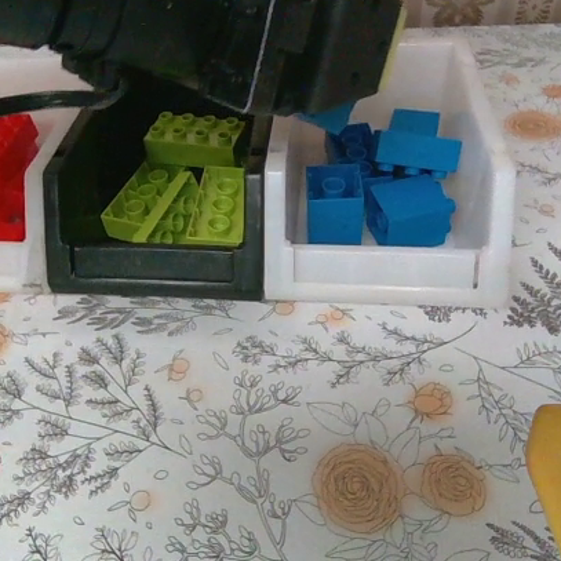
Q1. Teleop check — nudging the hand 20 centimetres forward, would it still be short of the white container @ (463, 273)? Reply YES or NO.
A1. NO

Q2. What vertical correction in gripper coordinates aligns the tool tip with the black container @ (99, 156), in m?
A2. Down 0.027 metres

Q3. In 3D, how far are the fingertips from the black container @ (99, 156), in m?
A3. Around 0.274 metres

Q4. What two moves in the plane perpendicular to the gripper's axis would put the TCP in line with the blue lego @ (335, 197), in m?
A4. Right 0.047 metres and down 0.040 metres

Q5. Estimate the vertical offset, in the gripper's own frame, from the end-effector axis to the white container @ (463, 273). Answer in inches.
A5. Down 2.3 inches

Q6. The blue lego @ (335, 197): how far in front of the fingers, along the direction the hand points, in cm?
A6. Around 21.7 centimetres

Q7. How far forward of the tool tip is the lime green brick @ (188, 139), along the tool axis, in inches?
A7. Around 10.9 inches

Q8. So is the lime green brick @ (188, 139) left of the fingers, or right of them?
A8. Left

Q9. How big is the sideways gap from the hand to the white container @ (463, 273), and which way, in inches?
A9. Right 4.1 inches

